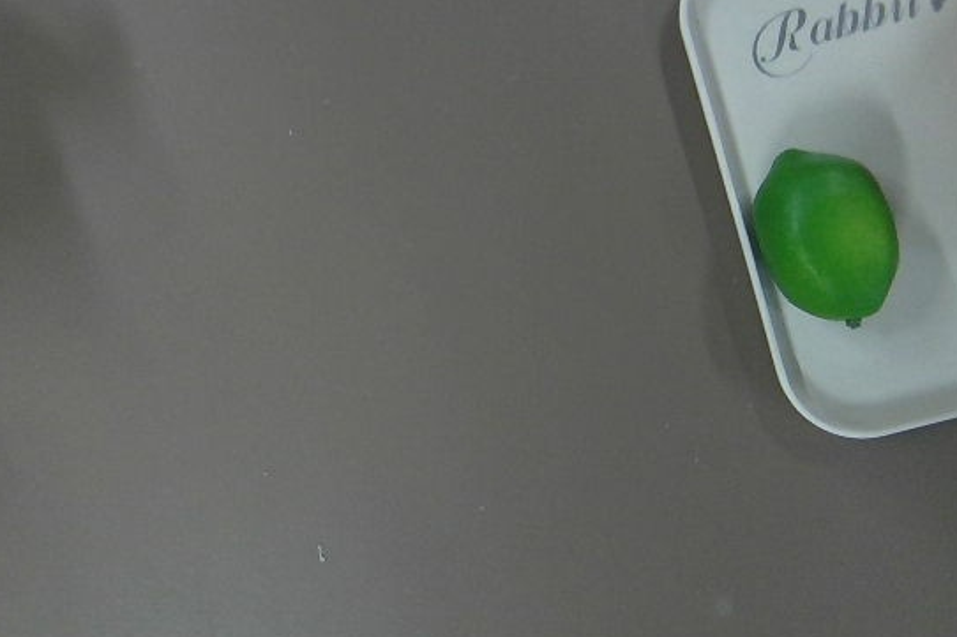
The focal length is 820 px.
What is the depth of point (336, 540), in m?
0.369
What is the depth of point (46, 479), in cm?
37.5
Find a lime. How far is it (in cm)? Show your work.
Location: (825, 235)
Endpoints: (804, 311), (847, 158)
Span in the image = √((847 − 804)² + (311 − 158)²) = 159 px
Actual span ≈ 6.1 cm
Depth = focal length × actual span / span in the image = 820 × 6.1 / 159 = 31.5 cm
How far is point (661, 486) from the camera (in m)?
0.362
